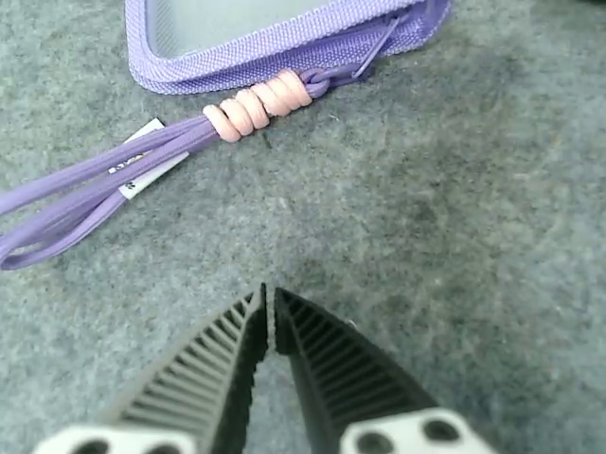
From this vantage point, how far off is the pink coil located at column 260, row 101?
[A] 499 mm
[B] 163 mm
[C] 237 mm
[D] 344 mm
[B]
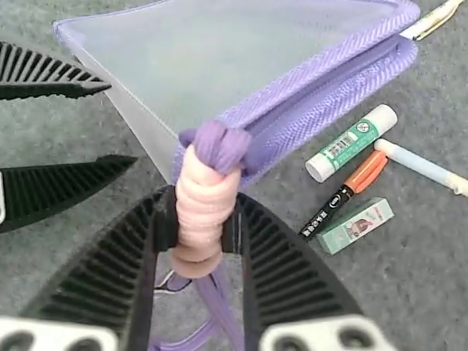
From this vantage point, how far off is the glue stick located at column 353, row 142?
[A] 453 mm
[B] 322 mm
[B]
